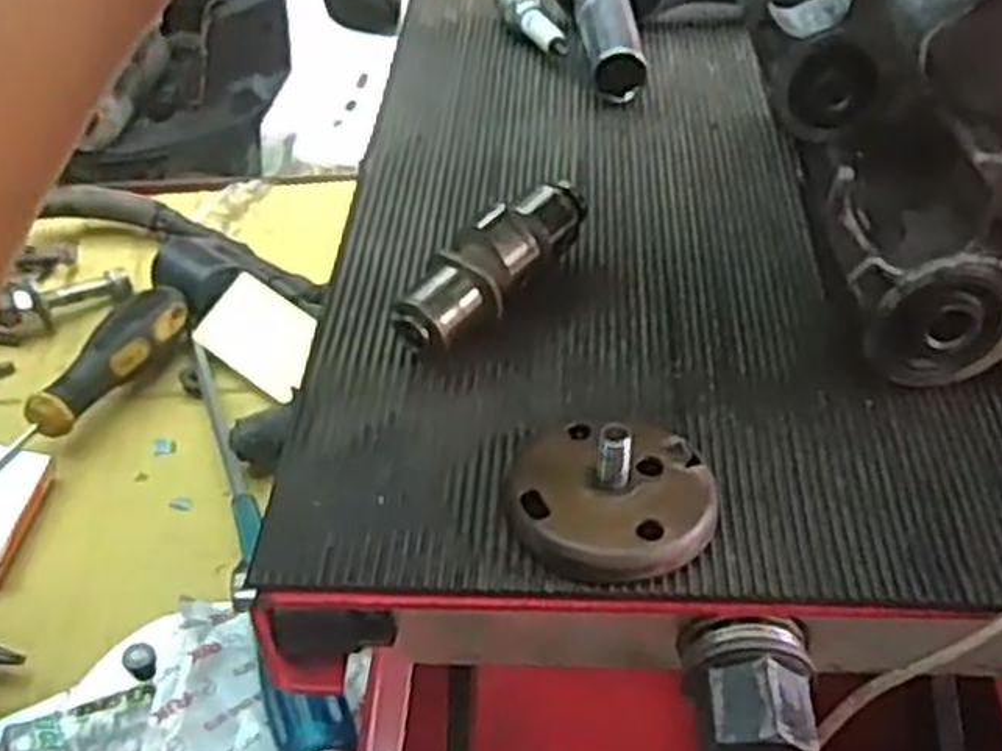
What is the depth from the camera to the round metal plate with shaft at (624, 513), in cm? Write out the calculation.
Edge pixels: (503, 504), (719, 504)
Actual size across the line of sight ≈ 5.0 cm
Apparent size = 719 − 503 = 216 px
Focal length ≈ 1080 px
Depth = focal length × actual size / apparent size = 1080 × 5.0 / 216 = 25.0 cm
